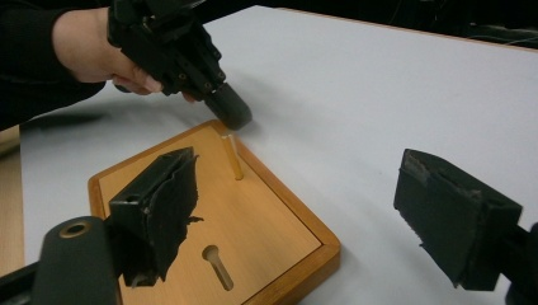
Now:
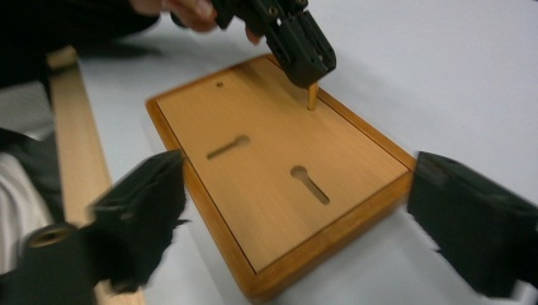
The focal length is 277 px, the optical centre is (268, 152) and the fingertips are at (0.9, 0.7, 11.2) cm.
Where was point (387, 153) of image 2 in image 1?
[303, 224]
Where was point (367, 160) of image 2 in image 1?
[281, 234]
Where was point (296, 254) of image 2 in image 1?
out of view
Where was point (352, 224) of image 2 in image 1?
out of view
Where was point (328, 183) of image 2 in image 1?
[236, 265]
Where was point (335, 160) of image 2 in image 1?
[249, 236]
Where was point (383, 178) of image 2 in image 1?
[293, 256]
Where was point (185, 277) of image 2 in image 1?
out of view
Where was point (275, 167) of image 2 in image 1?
[190, 249]
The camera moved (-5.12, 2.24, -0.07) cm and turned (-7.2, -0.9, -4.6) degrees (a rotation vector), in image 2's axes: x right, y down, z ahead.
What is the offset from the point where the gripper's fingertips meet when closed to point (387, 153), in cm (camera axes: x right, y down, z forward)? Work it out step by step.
Match in image 1: (303, 224)
Lens distortion: small
Corrected for the turn = (303, 224) rotated by (7.2, 0.9, 4.6) degrees = (302, 191)
Parallax in x = 302 - 387 = -85 px
Pixels from centre = 302 - 268 = 34 px
Depth = (focal length * move right - pixels from centre * move ahead) / parallax = (277 * (-5.12) - 34 * (-0.07)) / (-85) = (-1418.24 - (-2.38)) / (-85) = -1415.86 / (-85) = 16.7 cm
Right of the camera = (x - centre x) * depth / focal length = (387 - 268) * 16.7 / 277 = 7.2 cm
Down from the camera = (y - centre y) * depth / focal length = (153 - 152) * 16.7 / 277 = 0.1 cm
Offset = (right, down, depth) - fingertips = (7.2, 0.1, 16.7) - (0.9, 0.7, 11.2) = (6.3, -0.6, 5.5) cm
If I closed now, would that point be between the fingertips? no
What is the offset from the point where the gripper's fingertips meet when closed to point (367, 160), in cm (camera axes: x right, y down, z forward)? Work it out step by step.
Match in image 1: (281, 234)
Lens distortion: small
Corrected for the turn = (281, 234) rotated by (7.2, 0.9, 4.6) degrees = (280, 198)
Parallax in x = 280 - 367 = -87 px
Pixels from centre = 280 - 268 = 12 px
Depth = (focal length * move right - pixels from centre * move ahead) / parallax = (277 * (-5.12) - 12 * (-0.07)) / (-87) = (-1418.24 - (-0.84)) / (-87) = -1417.4 / (-87) = 16.3 cm
Right of the camera = (x - centre x) * depth / focal length = (367 - 268) * 16.3 / 277 = 5.8 cm
Down from the camera = (y - centre y) * depth / focal length = (160 - 152) * 16.3 / 277 = 0.5 cm
Offset = (right, down, depth) - fingertips = (5.8, 0.5, 16.3) - (0.9, 0.7, 11.2) = (4.9, -0.2, 5.1) cm
If I closed now, would that point be between the fingertips? no
